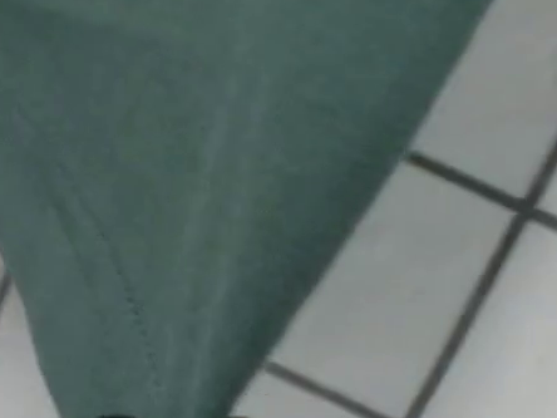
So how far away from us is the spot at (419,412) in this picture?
Looks like 20.2cm.
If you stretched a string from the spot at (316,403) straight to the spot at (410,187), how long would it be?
Straight line: 4.3cm.
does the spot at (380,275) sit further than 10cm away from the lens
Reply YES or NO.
YES.
